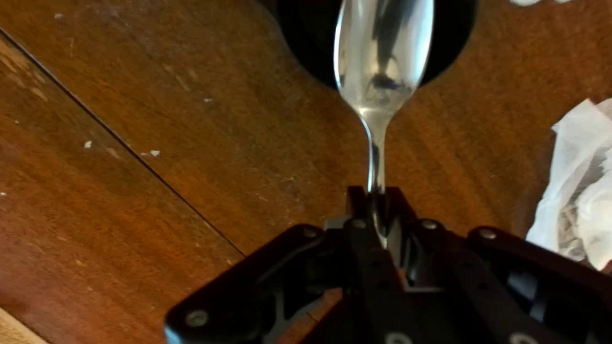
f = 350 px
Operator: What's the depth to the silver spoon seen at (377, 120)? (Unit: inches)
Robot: Approximately 6.3 in.
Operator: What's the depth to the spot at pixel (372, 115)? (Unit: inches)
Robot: Approximately 6.3 in.
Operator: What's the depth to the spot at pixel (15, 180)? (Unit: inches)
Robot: Approximately 9.0 in.
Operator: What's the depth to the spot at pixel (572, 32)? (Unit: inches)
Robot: Approximately 8.3 in.
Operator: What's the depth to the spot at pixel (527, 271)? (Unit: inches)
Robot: Approximately 4.1 in.
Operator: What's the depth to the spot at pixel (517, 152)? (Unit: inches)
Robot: Approximately 9.7 in.
